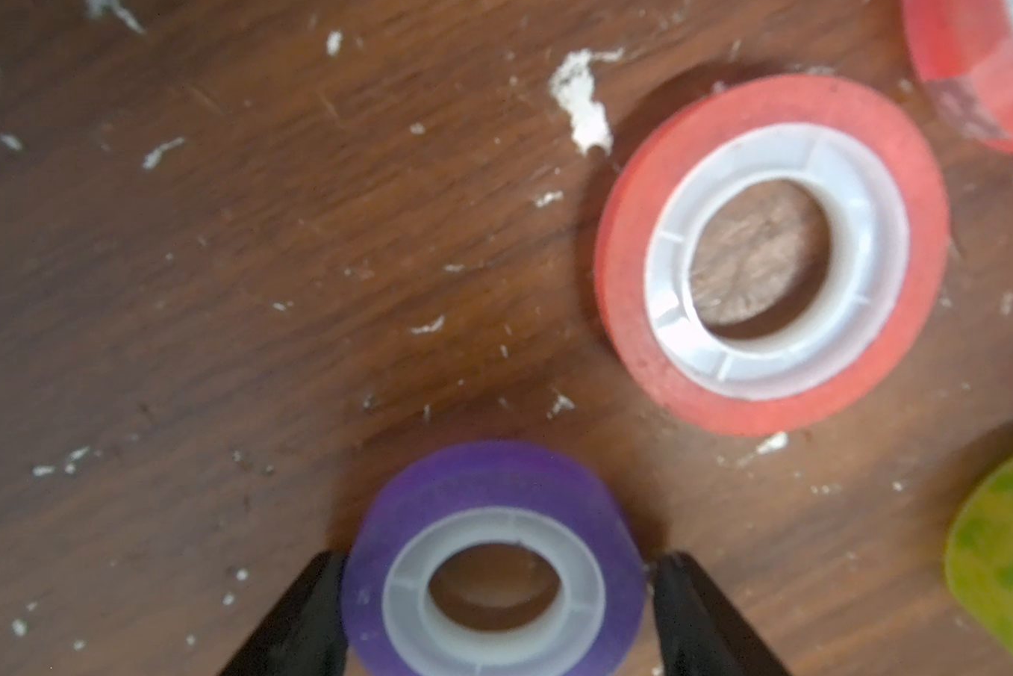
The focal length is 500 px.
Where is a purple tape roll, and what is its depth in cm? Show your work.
Position in the image: (484, 493)
Endpoints: (346, 564), (642, 564)
Apparent size = 642 - 346 = 296 px
Physical size ≈ 4.9 cm
Distance = focal length * physical size / apparent size = 500 * 4.9 / 296 = 8.3 cm
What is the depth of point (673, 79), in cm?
7.5
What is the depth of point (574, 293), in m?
0.083
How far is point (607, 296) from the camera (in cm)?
7.6
